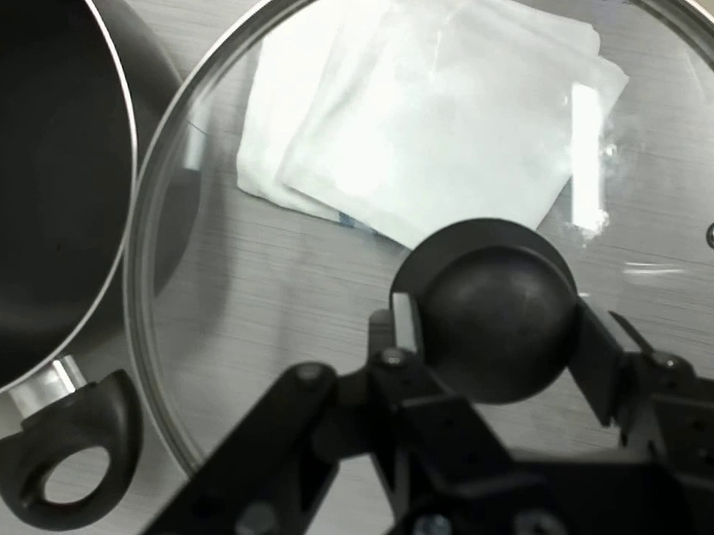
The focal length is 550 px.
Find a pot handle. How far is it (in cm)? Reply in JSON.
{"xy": [80, 417], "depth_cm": 24.8}
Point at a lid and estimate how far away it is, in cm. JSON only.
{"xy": [576, 117], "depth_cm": 30.5}
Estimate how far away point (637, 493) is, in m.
0.09
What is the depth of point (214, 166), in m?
0.33
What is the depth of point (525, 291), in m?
0.15
